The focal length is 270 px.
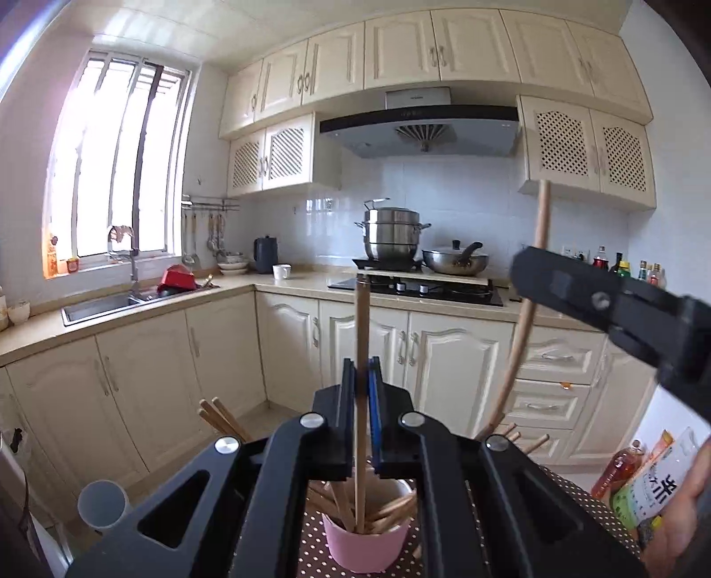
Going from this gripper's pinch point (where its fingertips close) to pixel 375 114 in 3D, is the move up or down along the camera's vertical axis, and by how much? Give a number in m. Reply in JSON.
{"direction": "up", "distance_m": 0.842}

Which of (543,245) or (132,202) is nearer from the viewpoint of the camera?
(543,245)

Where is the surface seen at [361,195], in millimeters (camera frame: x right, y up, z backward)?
(24, 650, -1652)

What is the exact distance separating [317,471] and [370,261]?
1.234 meters

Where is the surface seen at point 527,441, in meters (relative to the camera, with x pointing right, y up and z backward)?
(0.747, -0.631, -0.915)

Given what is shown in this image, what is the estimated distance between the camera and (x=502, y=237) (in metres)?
1.332

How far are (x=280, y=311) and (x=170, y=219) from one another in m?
1.016

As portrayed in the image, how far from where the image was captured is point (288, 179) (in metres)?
1.489

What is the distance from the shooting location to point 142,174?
1182 mm

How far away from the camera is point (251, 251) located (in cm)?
200.7

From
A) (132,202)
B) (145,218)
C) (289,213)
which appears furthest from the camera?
(289,213)

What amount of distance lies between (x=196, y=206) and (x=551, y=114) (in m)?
2.114

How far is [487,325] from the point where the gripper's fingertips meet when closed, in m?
0.929

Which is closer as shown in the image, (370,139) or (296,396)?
(370,139)

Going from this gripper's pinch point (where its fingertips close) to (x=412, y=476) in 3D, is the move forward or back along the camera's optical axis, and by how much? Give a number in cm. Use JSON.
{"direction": "back", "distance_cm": 6.5}

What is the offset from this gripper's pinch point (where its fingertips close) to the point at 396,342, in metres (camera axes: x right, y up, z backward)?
(0.156, -0.144, -0.969)

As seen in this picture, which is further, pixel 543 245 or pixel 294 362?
pixel 294 362

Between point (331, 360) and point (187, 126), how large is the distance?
68.72 inches

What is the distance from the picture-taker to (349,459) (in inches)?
2.67

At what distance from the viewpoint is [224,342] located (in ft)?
4.002

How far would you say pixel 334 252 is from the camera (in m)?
1.820

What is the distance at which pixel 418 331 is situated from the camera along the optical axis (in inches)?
41.26

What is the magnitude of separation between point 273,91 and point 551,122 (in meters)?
1.560

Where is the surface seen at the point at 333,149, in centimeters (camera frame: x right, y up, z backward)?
(-15.6, 94.0, -154.5)

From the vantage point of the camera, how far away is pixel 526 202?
1231 mm

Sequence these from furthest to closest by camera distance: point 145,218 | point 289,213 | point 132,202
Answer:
point 289,213 > point 145,218 > point 132,202

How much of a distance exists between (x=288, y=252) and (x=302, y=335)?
2.940 ft
